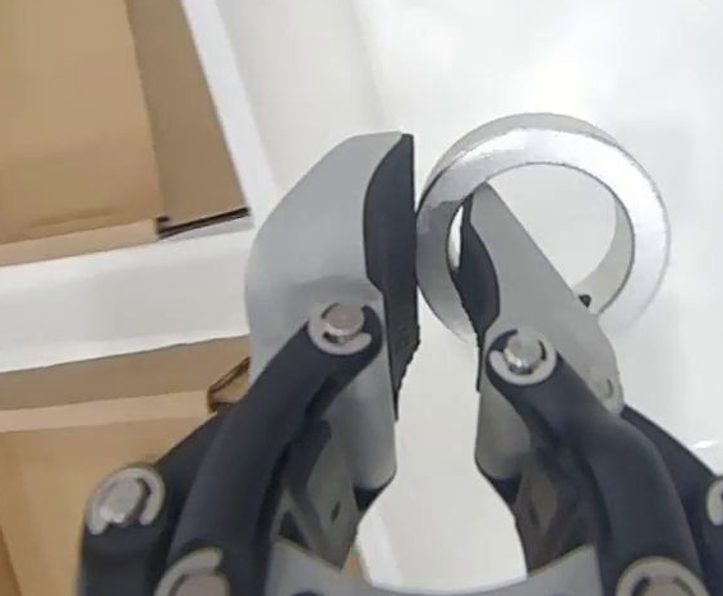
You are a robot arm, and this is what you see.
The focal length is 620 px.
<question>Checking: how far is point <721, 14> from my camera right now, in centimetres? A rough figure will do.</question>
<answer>18</answer>
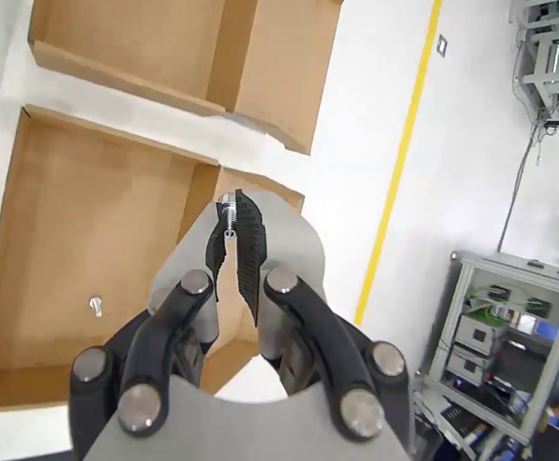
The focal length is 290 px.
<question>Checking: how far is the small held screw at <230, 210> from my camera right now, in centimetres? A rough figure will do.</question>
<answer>12</answer>
